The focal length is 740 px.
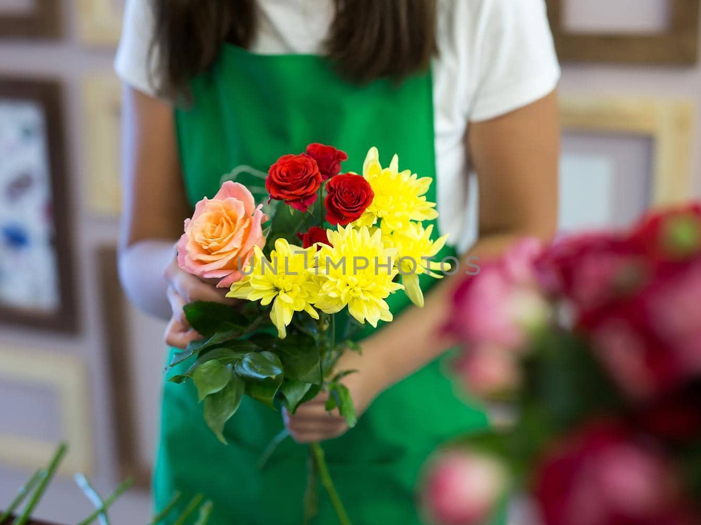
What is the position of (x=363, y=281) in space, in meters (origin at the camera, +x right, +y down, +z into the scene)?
(0.01, 0.01, 0.47)

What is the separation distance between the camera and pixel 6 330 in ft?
5.85

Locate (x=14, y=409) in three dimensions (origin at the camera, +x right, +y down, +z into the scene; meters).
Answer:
(-0.85, 0.37, 1.86)

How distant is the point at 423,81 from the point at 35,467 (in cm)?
152

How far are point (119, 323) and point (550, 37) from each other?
116 cm

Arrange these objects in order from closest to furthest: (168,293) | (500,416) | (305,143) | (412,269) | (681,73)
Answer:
(412,269), (168,293), (305,143), (681,73), (500,416)

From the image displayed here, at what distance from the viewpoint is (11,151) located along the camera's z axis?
164 centimetres

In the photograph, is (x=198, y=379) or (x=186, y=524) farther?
(x=186, y=524)

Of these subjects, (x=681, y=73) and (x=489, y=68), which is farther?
(x=681, y=73)

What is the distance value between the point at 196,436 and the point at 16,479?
4.17ft

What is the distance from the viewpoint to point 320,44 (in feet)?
2.87

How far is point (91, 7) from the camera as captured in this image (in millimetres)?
1448

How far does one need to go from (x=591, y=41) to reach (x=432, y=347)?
609 mm

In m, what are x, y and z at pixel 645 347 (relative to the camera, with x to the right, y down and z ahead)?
(0.08, 0.02, 0.20)

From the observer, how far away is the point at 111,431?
1775 mm

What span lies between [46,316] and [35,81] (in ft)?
1.77

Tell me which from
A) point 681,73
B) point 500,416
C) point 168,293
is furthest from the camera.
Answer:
point 500,416

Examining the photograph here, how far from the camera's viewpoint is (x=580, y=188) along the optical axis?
4.08 feet

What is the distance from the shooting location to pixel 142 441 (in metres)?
1.76

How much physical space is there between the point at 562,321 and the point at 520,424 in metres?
0.05

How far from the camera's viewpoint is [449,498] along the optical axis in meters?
0.22

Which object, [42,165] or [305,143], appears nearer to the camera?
[305,143]

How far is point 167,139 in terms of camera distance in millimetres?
945
